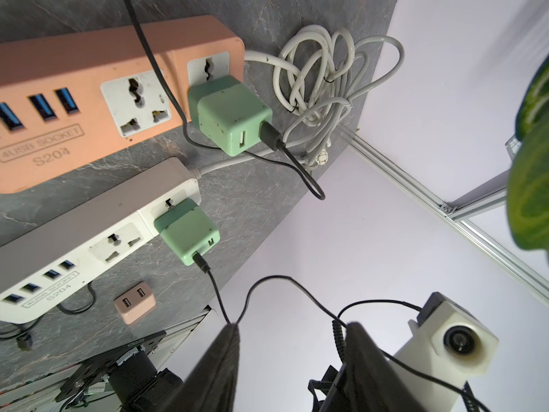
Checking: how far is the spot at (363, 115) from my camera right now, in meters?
about 0.681 m

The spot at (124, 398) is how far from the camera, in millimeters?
about 408 mm

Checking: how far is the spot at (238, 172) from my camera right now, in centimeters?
about 33.9 cm

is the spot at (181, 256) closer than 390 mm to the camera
yes

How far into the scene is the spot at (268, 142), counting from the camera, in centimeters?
about 16.5 cm

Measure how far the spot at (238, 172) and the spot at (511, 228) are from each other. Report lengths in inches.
about 11.8 in

